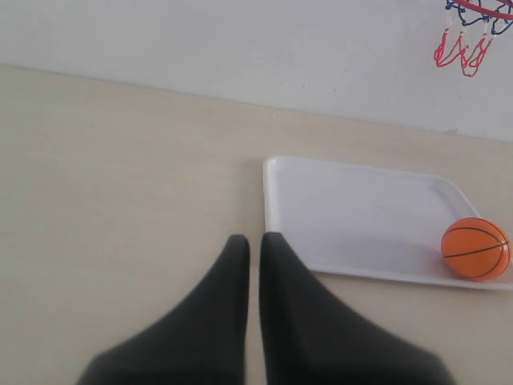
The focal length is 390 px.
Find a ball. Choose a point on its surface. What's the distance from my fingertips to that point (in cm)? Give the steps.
Where the fingertips would meet: at (260, 279), depth ≈ 12.0 cm
Ball: at (474, 249), depth ≈ 38.1 cm
Ahead = object depth − fingertip depth = 38.1 − 12.0 = 26.1 cm
Right of the fingertips ≈ 20.9 cm
Down from the fingertips ≈ 4.0 cm
Total distance = √(ahead² + right² + down²) = √(26.1² + 20.9² + 4.0²) = 33.7 cm
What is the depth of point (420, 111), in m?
0.665
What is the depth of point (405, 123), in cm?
67.9
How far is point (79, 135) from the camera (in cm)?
50.1
